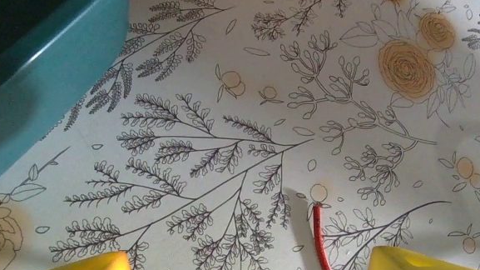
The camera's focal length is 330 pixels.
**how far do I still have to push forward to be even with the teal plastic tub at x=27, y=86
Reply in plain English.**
The gripper's remaining advance to be level with the teal plastic tub at x=27, y=86 is 1.2 cm.

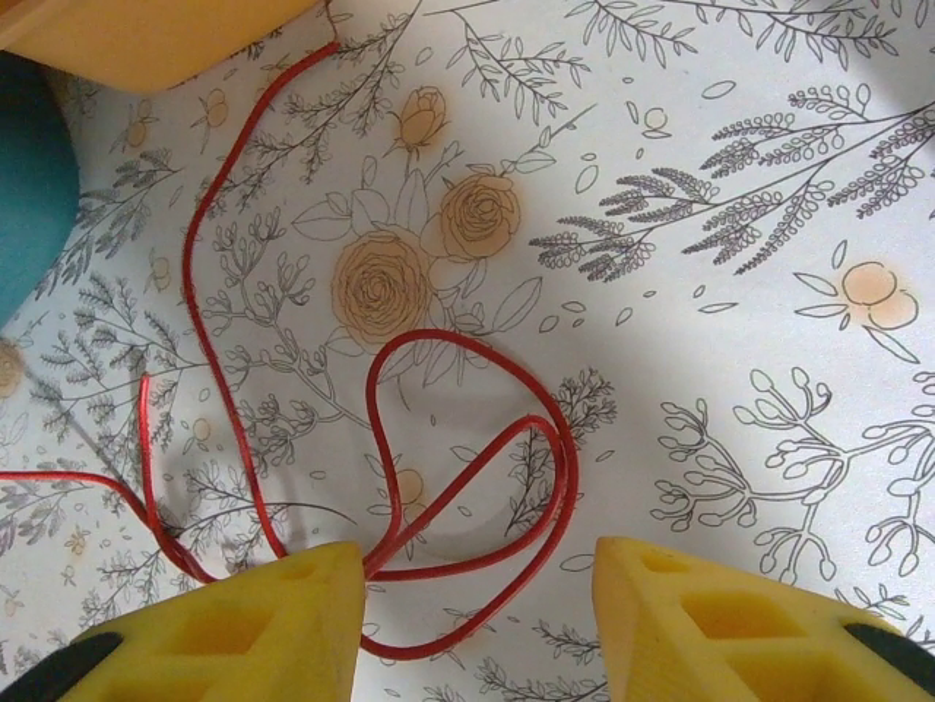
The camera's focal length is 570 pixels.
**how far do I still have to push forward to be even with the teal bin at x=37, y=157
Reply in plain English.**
The gripper's remaining advance to be level with the teal bin at x=37, y=157 is 17.2 cm.

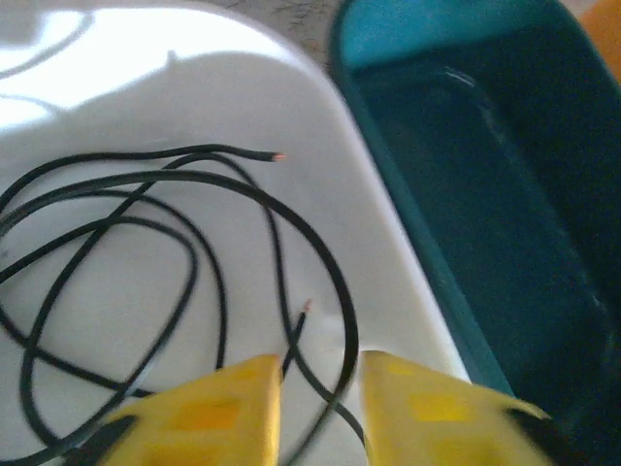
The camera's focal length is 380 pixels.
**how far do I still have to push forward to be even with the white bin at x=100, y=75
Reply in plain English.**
The gripper's remaining advance to be level with the white bin at x=100, y=75 is 6.7 cm.

